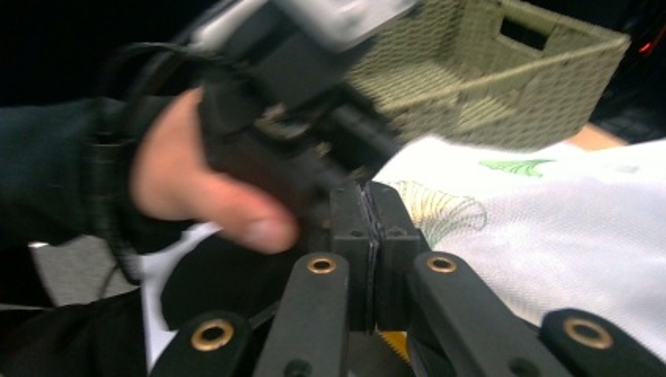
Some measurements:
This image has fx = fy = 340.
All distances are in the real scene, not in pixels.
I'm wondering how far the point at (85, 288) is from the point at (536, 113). 127.7 cm
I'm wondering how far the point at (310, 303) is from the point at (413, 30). 53.7 cm
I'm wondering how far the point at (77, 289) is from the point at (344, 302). 131.2 cm
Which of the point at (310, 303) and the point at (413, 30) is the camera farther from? The point at (413, 30)
